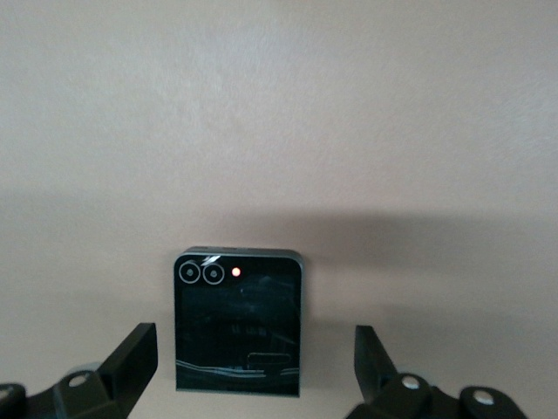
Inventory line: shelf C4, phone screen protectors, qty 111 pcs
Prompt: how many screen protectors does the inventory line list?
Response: The line lists 111 pcs.

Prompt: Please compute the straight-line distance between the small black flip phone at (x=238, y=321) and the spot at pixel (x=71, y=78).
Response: 16.8 centimetres

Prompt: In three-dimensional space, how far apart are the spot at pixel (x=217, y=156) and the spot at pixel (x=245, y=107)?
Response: 3.1 centimetres

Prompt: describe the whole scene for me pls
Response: A small, squarish black phone with two round camera lenses and a lit flash-like spot lies on a plain pale beige surface. Two black gripper fingers reach in from the bottom corners, one on each side of it. A soft shadow stretches across the surface to the right, and nothing else is around.

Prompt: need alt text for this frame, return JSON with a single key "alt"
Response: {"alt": "Small glossy black phone on a plain beige surface between two black gripper fingers"}

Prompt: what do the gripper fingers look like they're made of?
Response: Black plastic or coated metal

